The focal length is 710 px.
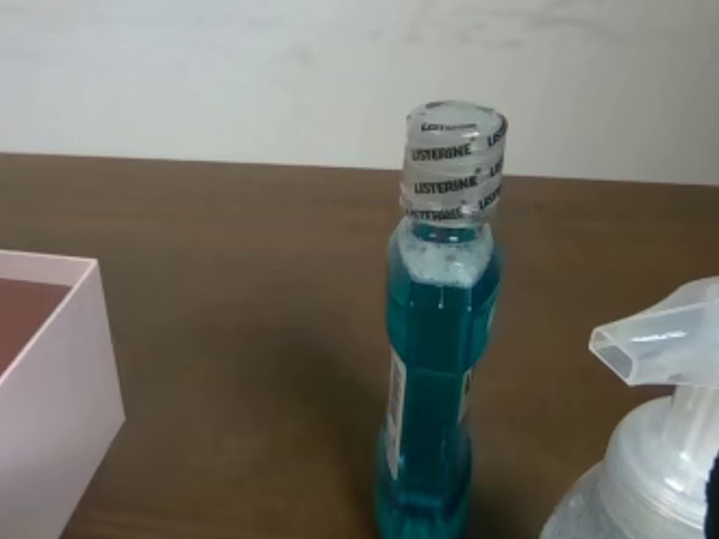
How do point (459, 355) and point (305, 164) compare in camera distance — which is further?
point (305, 164)

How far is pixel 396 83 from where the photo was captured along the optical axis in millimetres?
579

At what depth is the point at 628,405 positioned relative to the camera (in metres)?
0.375

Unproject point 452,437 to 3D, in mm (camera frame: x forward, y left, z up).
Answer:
(252, -32, -59)

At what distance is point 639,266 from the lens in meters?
0.498

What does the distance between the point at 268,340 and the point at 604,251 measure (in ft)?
0.841

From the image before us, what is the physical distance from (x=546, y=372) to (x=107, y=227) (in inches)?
12.92

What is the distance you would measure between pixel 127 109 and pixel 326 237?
0.761ft

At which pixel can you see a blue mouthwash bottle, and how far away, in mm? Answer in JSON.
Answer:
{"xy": [439, 398], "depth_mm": 239}

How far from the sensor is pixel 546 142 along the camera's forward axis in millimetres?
601

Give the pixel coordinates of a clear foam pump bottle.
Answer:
[691, 487]

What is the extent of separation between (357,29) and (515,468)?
1.209 ft

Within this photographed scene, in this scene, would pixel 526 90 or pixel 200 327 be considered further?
pixel 526 90

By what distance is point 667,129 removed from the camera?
58.9 cm

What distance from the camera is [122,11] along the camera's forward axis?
1.832 ft

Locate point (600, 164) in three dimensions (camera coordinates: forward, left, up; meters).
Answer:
(0.609, -0.203, 0.090)

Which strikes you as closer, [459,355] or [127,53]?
[459,355]

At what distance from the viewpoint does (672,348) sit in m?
0.142

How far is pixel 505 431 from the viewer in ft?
1.164
